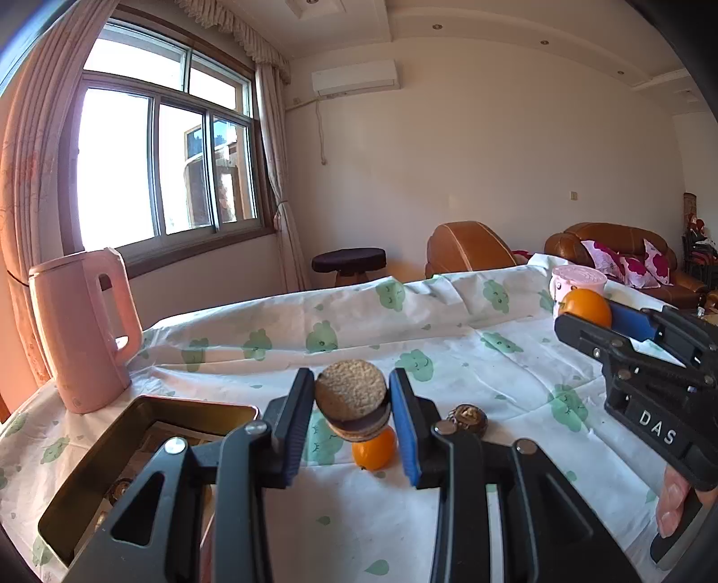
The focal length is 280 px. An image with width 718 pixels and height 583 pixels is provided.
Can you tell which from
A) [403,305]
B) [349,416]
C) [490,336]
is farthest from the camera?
[403,305]

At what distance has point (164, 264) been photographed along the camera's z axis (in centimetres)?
114.1

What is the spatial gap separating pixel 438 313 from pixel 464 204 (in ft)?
7.303

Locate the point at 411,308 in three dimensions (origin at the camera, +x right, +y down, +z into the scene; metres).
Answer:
(0.088, 0.002, 0.392)

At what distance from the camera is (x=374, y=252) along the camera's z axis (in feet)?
6.983

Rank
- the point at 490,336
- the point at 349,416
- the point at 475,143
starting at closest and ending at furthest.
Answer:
the point at 349,416
the point at 490,336
the point at 475,143

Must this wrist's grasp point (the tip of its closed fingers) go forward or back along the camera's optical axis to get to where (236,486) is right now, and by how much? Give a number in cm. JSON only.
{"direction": "back", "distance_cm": 7.9}

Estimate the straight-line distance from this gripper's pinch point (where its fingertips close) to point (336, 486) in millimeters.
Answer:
103

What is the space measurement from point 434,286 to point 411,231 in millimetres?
2095

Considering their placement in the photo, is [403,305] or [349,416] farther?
[403,305]

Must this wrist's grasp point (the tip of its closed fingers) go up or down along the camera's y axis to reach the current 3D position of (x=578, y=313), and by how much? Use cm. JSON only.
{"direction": "up", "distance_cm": 3.1}

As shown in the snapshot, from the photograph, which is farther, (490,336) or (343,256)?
(343,256)

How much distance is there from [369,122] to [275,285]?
1717 mm

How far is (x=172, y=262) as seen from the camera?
3.933 ft

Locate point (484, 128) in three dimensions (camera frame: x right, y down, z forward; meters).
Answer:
(1.221, -1.629, 1.896)

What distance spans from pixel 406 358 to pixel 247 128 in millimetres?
2366

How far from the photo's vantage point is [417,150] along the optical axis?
2.113 meters

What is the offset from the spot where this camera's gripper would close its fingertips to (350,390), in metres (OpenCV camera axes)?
(0.000, 0.002, -0.014)

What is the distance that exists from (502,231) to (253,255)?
217.6cm

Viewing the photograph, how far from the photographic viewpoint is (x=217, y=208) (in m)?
1.610

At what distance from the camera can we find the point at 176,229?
131.2 centimetres

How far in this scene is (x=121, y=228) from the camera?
928 mm

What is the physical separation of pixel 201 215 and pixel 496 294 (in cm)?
176.4

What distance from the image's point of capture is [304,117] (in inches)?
84.97

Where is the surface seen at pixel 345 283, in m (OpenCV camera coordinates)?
(-0.047, -0.185, 2.160)

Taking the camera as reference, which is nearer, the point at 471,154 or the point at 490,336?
the point at 490,336

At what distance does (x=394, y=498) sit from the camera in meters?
0.154
